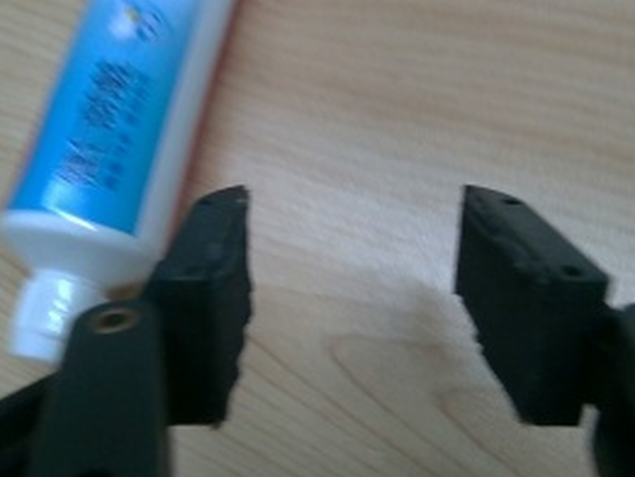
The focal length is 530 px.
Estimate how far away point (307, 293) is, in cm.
13.7
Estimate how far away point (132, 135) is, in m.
0.119
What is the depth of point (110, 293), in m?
0.122
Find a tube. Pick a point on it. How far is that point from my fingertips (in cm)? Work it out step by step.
Where the fingertips would meet: at (349, 237), depth ≈ 11.2 cm
Tube: at (127, 98), depth ≈ 12.2 cm
Ahead = object depth - fingertip depth = 12.2 - 11.2 = 1.0 cm
Right of the fingertips ≈ -5.0 cm
Down from the fingertips ≈ -3.1 cm
Straight-line distance = √(ahead² + right² + down²) = √(1.0² + (-5.0)² + (-3.1)²) = 6.0 cm
